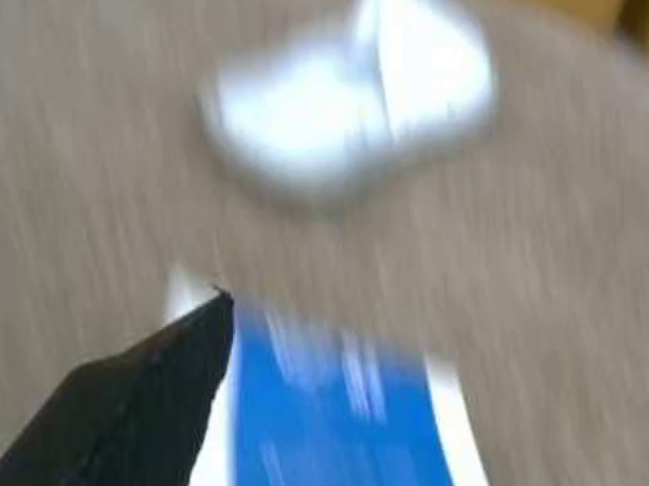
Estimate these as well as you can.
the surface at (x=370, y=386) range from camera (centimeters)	24
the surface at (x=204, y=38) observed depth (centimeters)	41
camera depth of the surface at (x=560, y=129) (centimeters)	50
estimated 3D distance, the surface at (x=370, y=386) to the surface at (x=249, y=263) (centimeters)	9
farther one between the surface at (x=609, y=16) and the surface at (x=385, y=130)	surface at (x=609, y=16)
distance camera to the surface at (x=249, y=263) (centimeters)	30
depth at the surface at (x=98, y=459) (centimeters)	8
